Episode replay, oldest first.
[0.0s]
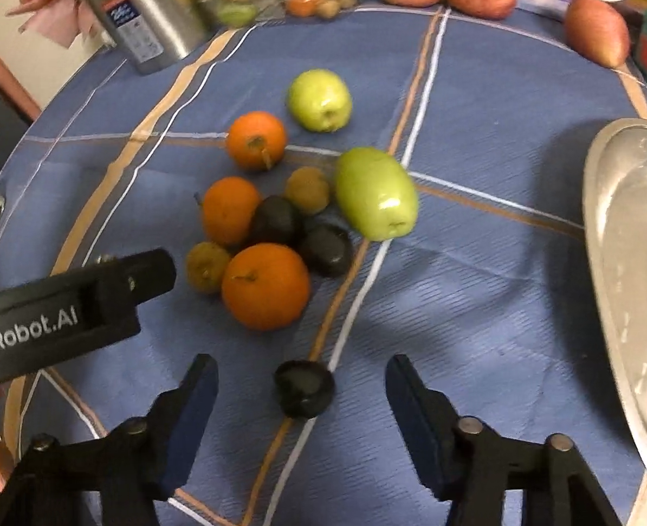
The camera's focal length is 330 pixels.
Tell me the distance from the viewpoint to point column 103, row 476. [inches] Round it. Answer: It's roughly 2 inches from the lens.
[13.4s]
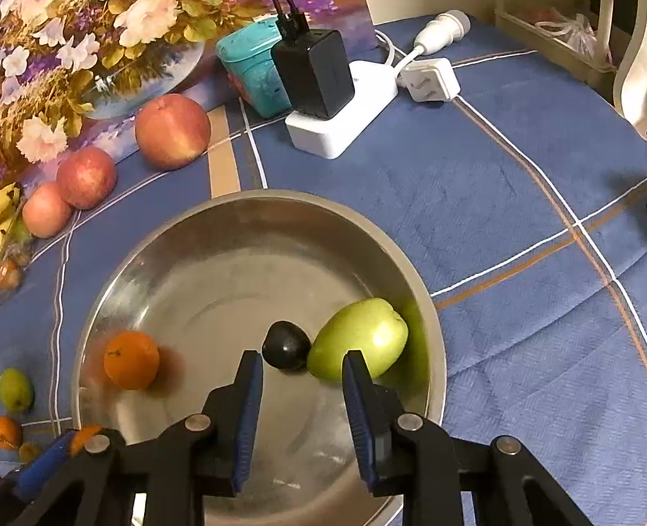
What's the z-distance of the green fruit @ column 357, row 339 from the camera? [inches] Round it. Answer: That's 6 inches.
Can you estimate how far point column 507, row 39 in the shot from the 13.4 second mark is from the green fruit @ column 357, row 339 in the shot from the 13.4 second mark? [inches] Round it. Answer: approx 18 inches
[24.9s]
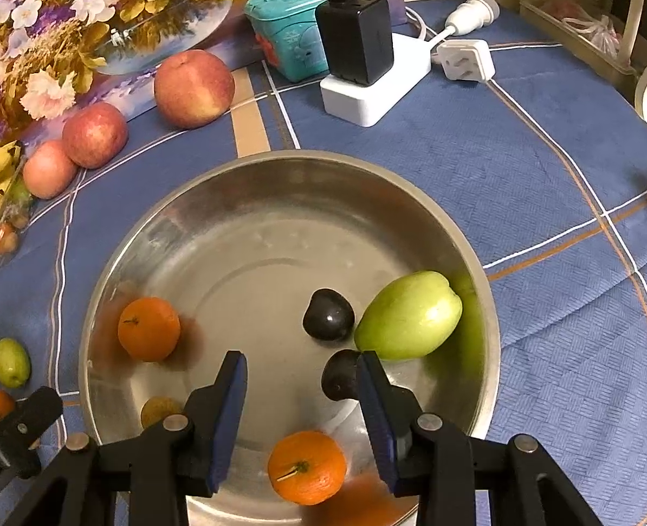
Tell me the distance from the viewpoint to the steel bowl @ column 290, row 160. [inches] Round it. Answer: 8 inches or so.
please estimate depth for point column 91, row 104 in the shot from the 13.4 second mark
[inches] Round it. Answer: About 11 inches from the camera.
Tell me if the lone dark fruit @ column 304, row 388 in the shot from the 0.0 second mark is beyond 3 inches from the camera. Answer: yes
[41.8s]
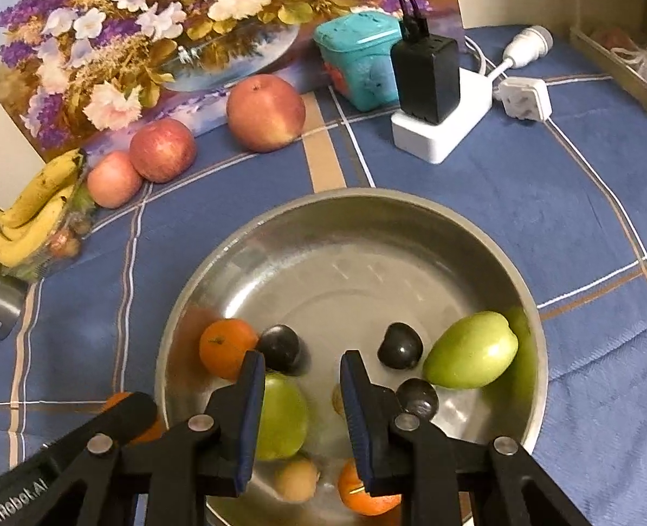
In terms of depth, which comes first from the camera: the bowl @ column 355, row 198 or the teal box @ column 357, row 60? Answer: The bowl, it seems.
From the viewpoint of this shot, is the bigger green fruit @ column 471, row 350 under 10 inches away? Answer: yes
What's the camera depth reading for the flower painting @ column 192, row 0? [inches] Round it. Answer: That's 10 inches.
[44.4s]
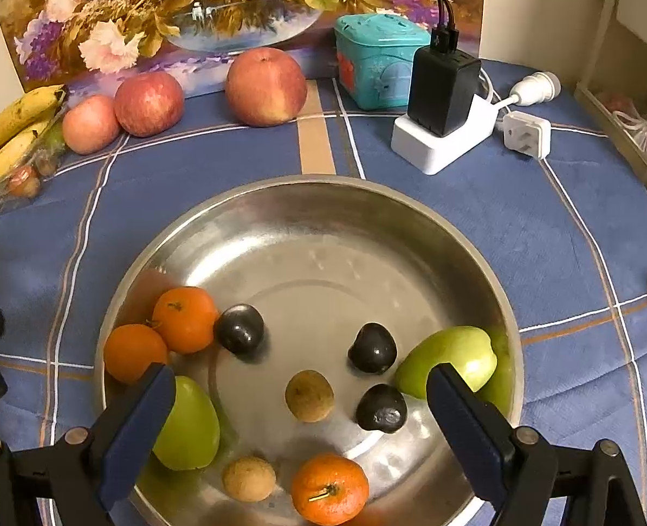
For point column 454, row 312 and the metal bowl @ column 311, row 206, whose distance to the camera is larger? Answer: My answer is the metal bowl @ column 311, row 206.
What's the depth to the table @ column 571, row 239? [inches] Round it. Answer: I'd estimate 9 inches.
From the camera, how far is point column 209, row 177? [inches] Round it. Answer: It's about 10 inches away.
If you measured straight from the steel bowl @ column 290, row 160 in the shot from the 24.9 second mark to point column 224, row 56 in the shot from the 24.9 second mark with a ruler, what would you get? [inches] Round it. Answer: They're about 9 inches apart.
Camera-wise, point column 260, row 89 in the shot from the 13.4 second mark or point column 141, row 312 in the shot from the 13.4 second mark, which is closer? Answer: Point column 141, row 312 in the shot from the 13.4 second mark.
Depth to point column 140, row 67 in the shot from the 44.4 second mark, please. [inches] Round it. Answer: 12 inches from the camera.
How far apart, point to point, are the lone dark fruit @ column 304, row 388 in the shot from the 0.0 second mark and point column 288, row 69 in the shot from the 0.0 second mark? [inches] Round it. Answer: Roughly 10 inches.
